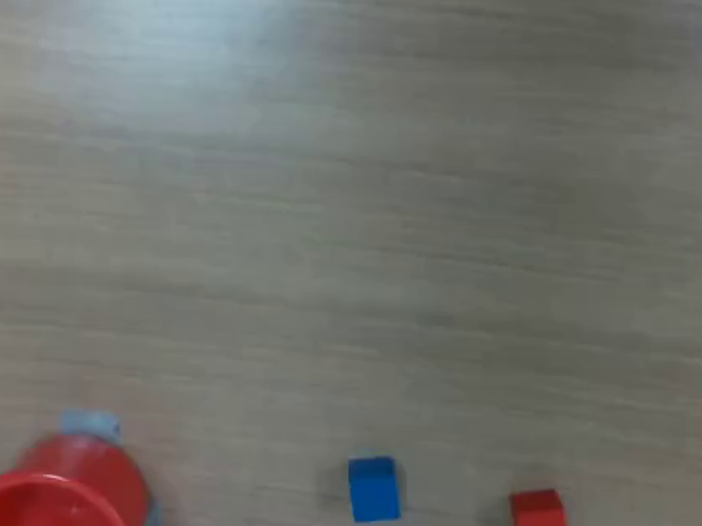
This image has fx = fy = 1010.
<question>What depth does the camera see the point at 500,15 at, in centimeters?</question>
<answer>~51.4 cm</answer>
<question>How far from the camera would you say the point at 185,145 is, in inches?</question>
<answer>~20.7 in</answer>
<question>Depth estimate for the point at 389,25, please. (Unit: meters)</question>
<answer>~0.514 m</answer>
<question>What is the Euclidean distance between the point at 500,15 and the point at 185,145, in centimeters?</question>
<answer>~17.3 cm</answer>
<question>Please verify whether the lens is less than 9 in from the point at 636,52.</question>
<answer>nope</answer>
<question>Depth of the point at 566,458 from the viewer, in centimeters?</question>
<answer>~56.4 cm</answer>
